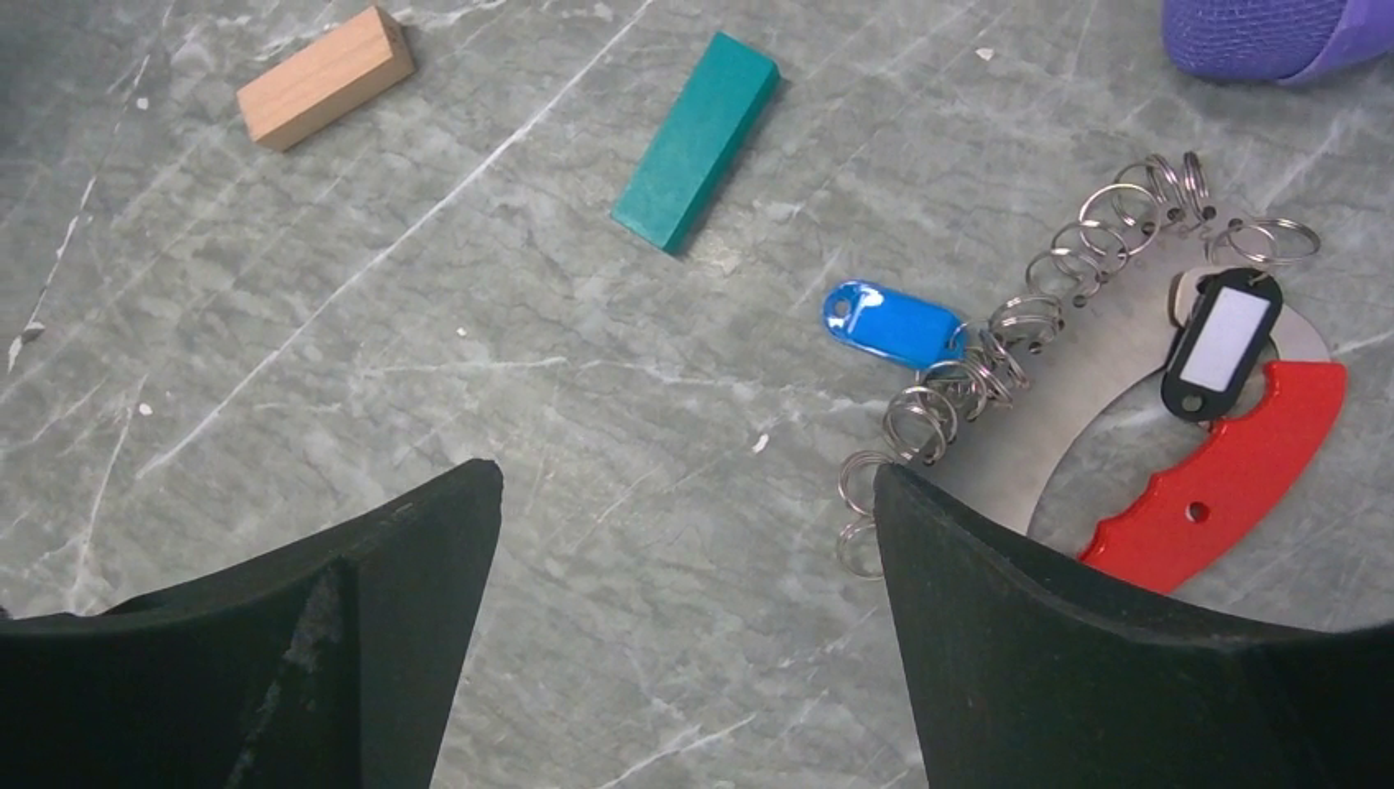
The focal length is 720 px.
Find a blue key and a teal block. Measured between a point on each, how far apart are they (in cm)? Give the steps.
Blue key: at (898, 327), depth ~ 24.2 cm
Teal block: at (729, 91), depth ~ 24.9 cm
Offset across the image ~ 10.1 cm
Depth offset = 24.9 - 24.2 = 0.7 cm
Straight-line distance = sqrt(offset across the image**2 + depth offset**2) = sqrt(10.1**2 + 0.7**2) = 10.1 cm
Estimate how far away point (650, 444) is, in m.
0.270
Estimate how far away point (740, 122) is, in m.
0.249
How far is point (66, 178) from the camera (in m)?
0.343
